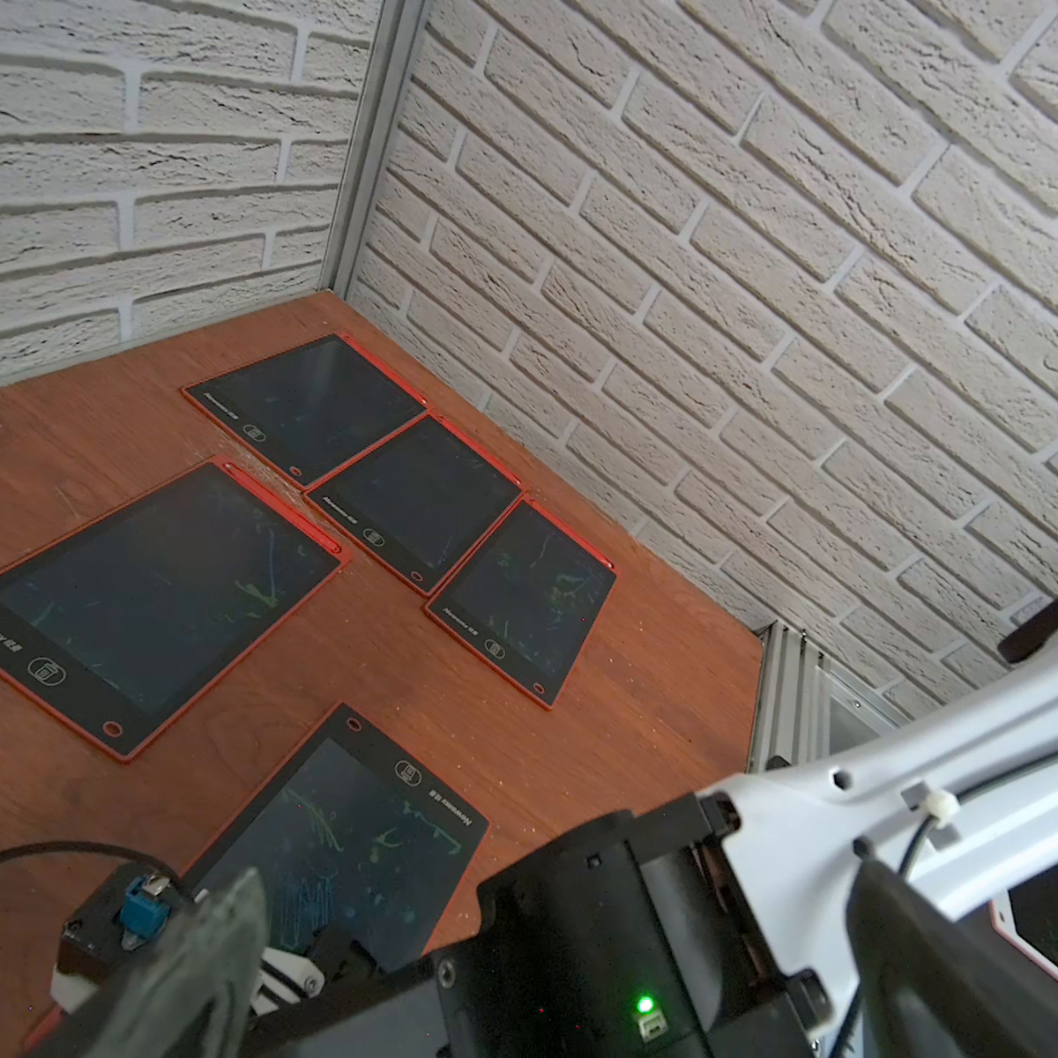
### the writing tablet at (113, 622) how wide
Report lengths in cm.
14.5 cm.

